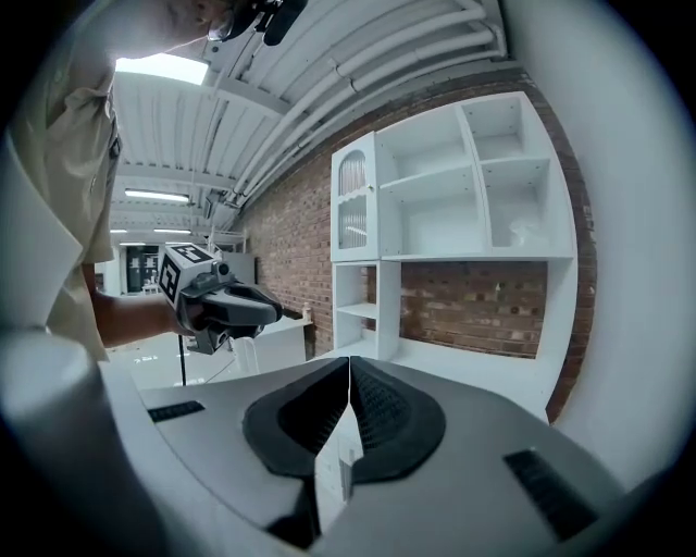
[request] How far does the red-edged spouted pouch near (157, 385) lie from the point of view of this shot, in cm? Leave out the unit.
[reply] not visible
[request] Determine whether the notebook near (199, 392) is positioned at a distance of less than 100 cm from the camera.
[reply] no notebook visible
